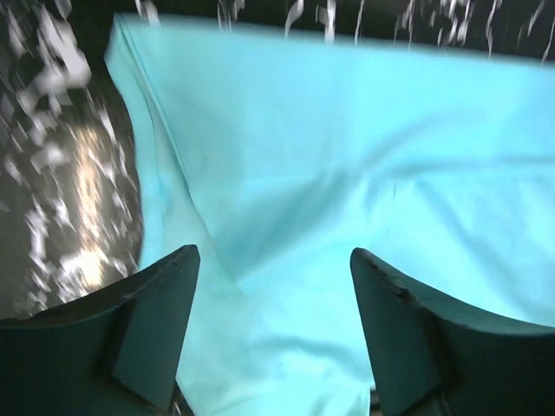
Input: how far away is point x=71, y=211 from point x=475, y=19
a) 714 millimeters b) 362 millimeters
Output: b)
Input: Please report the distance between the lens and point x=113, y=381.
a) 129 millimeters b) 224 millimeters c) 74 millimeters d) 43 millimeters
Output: c)
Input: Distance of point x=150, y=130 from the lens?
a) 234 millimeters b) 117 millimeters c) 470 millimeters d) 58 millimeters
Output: a)
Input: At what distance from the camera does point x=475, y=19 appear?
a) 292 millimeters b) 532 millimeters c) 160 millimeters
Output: a)
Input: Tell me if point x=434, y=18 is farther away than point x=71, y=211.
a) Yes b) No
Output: a)
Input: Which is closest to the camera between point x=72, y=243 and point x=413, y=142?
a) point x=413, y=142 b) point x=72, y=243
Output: b)
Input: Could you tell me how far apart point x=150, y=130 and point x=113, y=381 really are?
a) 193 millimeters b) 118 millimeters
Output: a)
